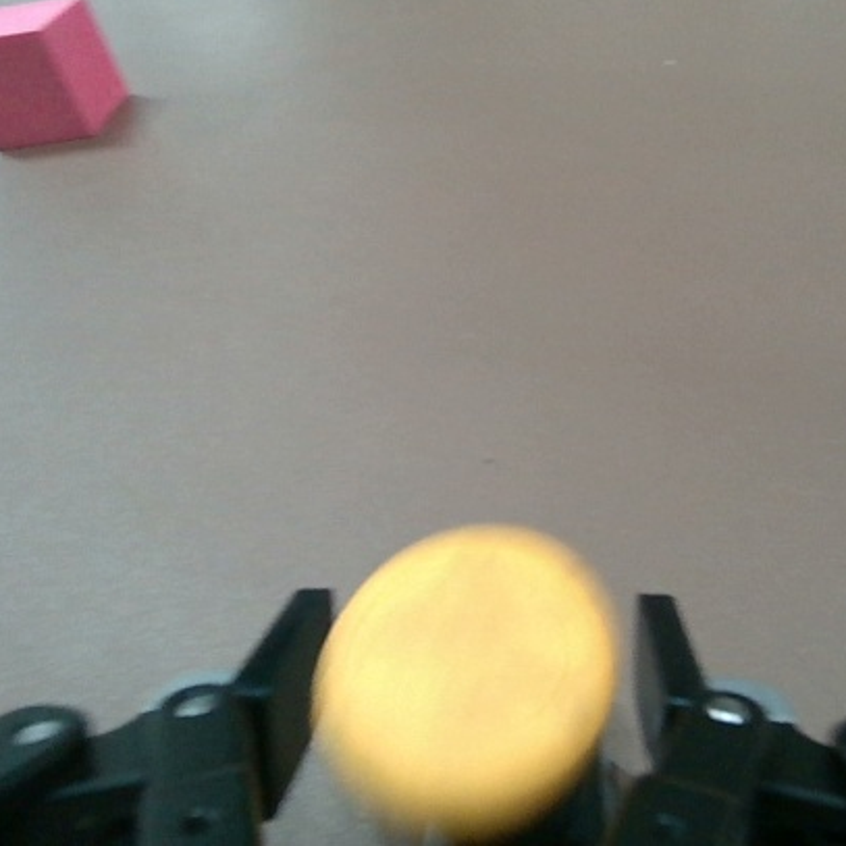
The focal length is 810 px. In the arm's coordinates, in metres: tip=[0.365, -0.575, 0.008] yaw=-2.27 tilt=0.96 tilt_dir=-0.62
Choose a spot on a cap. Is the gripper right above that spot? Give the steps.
Cap: pixel (466, 674)
Going straight down, the gripper lands at: (483, 660)
Error right in the image: about 0.005 m (measured parallel to the ground, though from here the point appears left of the landing spot)
Error up in the image: about -0.025 m
Image right, in the arm's axes = (cos(yaw), sin(yaw)) = (cos(-2.27), sin(-2.27)) = (-0.644, -0.765)
Image up, in the arm's axes = (-sin(yaw), cos(yaw)) = (0.765, -0.644)
Move = error right * image right + error up * image up = 0.005 * (-0.644, -0.765) + (-0.025) * (0.765, -0.644) = (-0.022, 0.012) m
Goal = tip + move = (0.365, -0.575) + (-0.022, 0.012) = (0.343, -0.563) m
Length of the move = sqrt((-0.022)^2 + 0.012^2) = 0.025 m
Lined up (within 0.02 m)? 0.025 >= 0.02, so no
